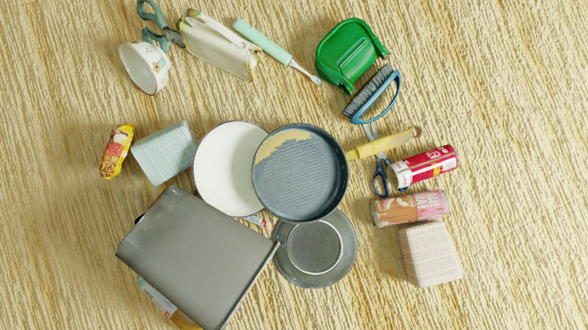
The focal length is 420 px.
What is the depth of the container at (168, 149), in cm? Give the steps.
Edges: (140, 167), (195, 135)
Actual span across the view ≈ 12.6 cm
Apparent span = √((195 − 140)² + (167 − 135)²) = 64 px
Depth = focal length × actual span ÷ apparent span = 420 × 12.6 ÷ 64 = 82.7 cm
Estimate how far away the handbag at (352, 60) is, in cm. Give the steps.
Edges: (369, 27), (322, 78)
Actual span across the view ≈ 14.2 cm
Apparent span = √((369 − 322)² + (78 − 27)²) = 69 px
Depth = focal length × actual span ÷ apparent span = 420 × 14.2 ÷ 69 = 86.4 cm
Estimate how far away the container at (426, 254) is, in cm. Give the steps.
Edges: (421, 223), (437, 284)
Actual span across the view ≈ 12.4 cm
Apparent span = √((437 − 421)² + (284 − 223)²) = 63 px
Depth = focal length × actual span ÷ apparent span = 420 × 12.4 ÷ 63 = 82.7 cm
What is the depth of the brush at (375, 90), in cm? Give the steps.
Edges: (398, 70), (351, 122)
Actual span across the view ≈ 14.3 cm
Apparent span = √((398 − 351)² + (122 − 70)²) = 70 px
Depth = focal length × actual span ÷ apparent span = 420 × 14.3 ÷ 70 = 85.8 cm
